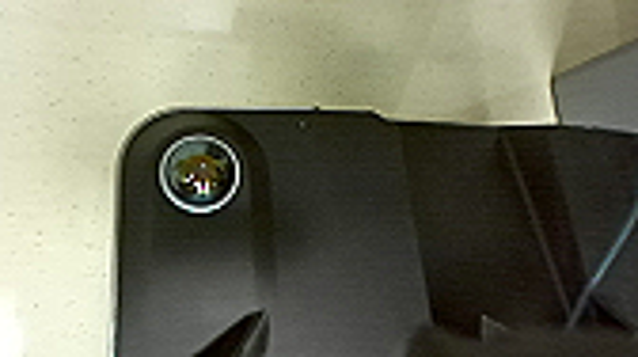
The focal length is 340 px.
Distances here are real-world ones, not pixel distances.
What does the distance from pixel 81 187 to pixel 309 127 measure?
0.36 meters

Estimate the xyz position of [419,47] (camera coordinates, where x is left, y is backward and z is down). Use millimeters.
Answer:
(-205, -699, -266)

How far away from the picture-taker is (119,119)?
0.49 meters

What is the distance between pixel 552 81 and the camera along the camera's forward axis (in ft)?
2.71

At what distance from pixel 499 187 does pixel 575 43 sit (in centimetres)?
74.8

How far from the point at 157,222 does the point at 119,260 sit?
31 millimetres

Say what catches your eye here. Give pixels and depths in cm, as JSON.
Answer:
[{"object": "pale speckled floor", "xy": [77, 85], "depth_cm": 47.6}]

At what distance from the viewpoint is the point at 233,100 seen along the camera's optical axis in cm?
54.8

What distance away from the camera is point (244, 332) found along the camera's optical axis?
0.369 ft

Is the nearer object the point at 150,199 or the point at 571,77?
the point at 150,199

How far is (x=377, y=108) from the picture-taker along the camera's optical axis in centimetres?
64.3

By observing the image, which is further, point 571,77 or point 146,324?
point 571,77

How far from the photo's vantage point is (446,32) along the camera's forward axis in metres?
0.73

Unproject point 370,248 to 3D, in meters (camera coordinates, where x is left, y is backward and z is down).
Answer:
(-0.040, -0.269, 0.055)

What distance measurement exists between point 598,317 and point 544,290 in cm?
4.8

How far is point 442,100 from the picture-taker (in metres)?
0.70

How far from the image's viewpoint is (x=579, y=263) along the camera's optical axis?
34.7cm

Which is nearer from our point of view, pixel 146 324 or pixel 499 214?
pixel 146 324
